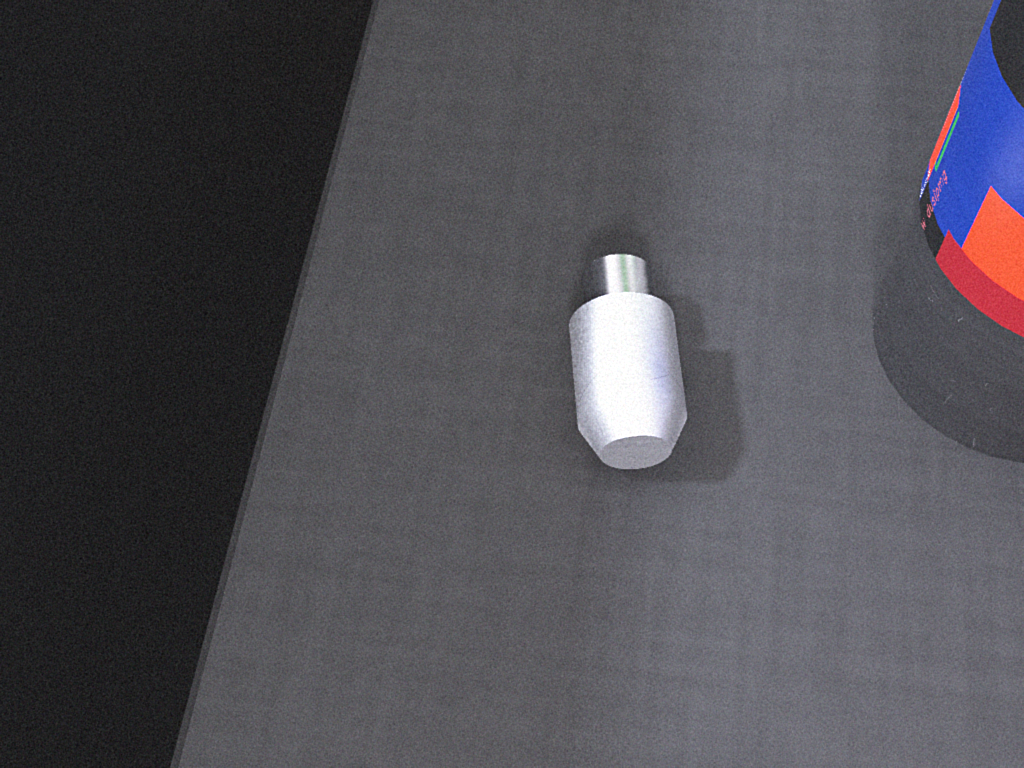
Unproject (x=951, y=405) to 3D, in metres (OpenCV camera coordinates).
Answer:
(0.087, 0.004, 0.275)

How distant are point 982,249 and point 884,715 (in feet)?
0.280

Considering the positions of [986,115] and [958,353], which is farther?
[958,353]

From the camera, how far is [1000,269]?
0.787ft

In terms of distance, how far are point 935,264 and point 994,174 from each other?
0.099ft

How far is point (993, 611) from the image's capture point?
0.864 ft

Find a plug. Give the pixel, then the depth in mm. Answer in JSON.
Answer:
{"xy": [626, 365], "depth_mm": 266}

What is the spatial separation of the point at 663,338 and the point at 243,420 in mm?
259

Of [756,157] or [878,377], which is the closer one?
[878,377]

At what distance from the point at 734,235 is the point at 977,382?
0.067 m

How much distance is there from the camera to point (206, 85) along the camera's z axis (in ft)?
1.343

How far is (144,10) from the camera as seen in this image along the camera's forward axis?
35.2 cm

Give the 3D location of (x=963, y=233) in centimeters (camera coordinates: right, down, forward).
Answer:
(7.9, -2.6, 24.4)

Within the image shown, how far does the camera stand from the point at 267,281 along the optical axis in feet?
1.667

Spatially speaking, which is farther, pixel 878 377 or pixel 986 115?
pixel 878 377

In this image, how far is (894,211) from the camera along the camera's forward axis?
0.312 metres

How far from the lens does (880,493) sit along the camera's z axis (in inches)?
10.87

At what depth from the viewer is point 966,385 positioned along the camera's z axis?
267 millimetres
